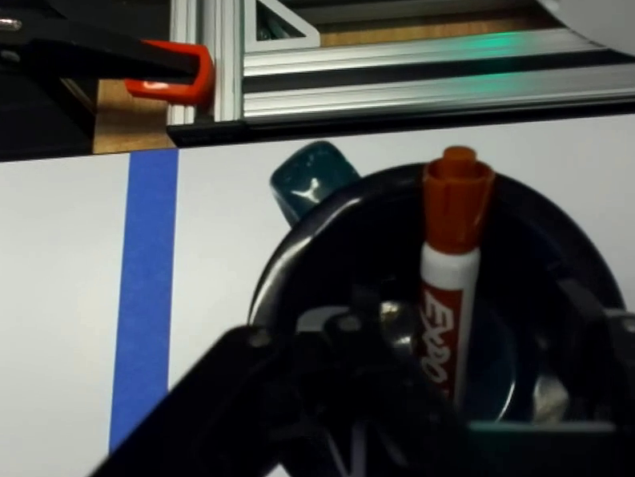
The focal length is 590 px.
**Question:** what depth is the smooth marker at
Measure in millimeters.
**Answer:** 163 millimetres.

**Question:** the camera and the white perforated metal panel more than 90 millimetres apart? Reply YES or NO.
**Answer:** Can't see any white perforated metal panel.

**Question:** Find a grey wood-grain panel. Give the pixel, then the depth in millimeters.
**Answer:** No grey wood-grain panel in view.

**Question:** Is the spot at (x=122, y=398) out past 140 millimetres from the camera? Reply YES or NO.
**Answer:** YES.

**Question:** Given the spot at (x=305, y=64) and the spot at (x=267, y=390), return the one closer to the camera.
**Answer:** The spot at (x=267, y=390).

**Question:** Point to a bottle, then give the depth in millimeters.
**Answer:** No bottle in this image.

